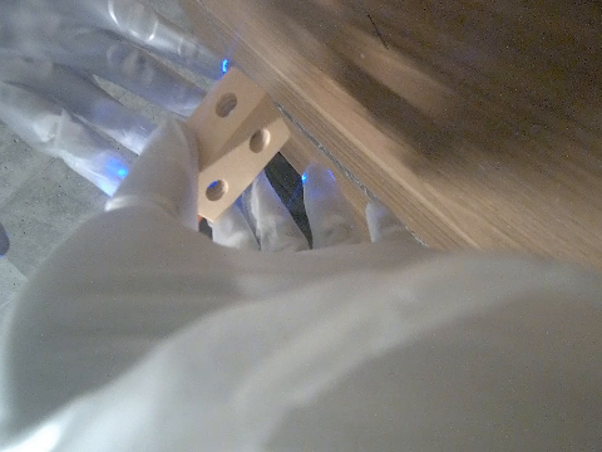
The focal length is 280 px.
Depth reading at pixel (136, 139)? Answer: 0.169m.
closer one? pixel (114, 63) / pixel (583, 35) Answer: Pixel (583, 35).
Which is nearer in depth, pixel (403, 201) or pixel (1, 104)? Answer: Pixel (1, 104).
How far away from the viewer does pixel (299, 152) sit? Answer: 0.504m.
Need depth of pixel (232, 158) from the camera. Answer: 0.115m.
